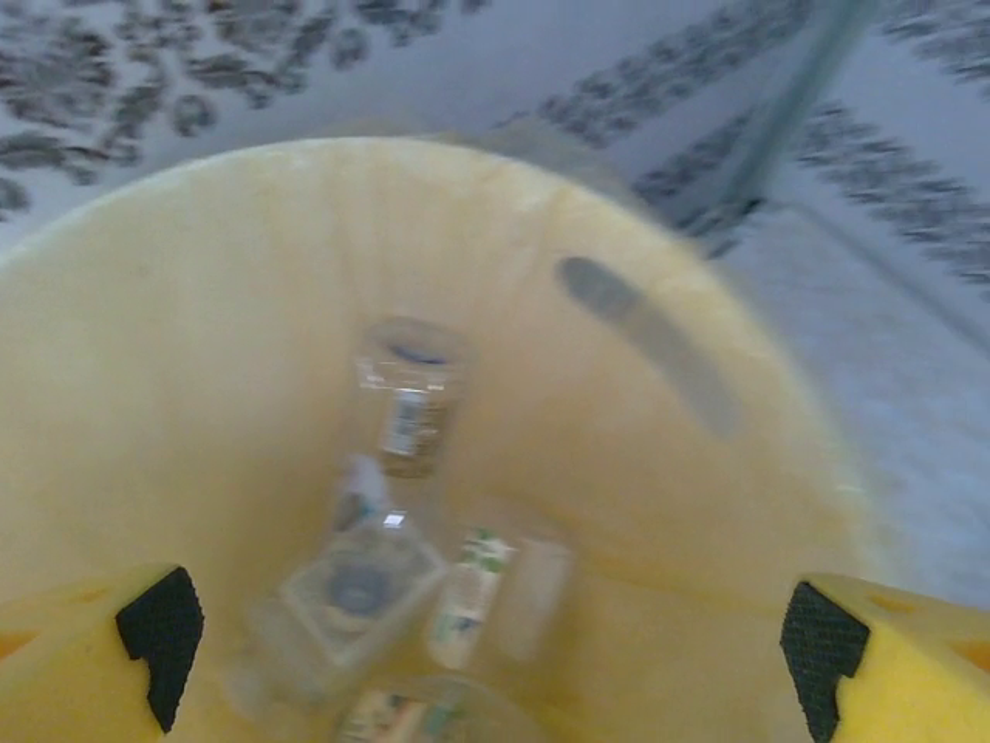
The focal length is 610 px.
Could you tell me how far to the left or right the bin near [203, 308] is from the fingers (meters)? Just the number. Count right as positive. -0.108
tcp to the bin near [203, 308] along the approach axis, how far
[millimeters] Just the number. 146
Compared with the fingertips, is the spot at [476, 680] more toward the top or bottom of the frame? bottom
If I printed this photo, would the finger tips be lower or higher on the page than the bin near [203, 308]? lower
